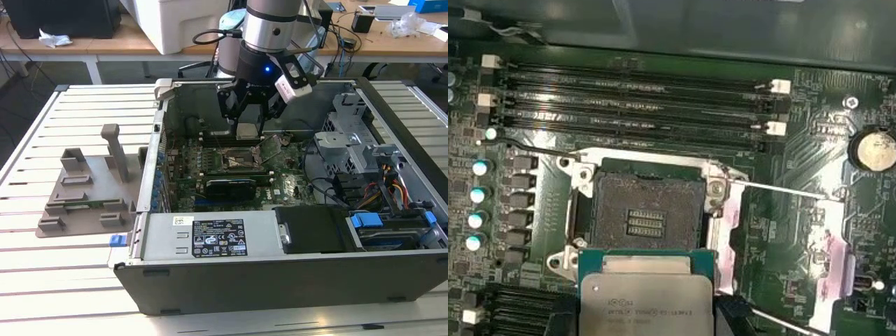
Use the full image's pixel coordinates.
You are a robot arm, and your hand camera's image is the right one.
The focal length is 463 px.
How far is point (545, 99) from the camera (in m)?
0.253
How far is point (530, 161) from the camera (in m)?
0.251
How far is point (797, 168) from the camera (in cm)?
24.2
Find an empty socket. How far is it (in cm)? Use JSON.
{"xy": [643, 212], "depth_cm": 24.8}
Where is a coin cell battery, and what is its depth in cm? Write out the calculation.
Location: (879, 151)
Edges: (870, 170), (877, 127)
Size in the image = sqrt((877 - 870)^2 + (170 - 127)^2) = 44 px
Physical size: about 2.2 cm
Depth = focal length * physical size / size in the image = 463 * 2.2 / 44 = 23.2 cm
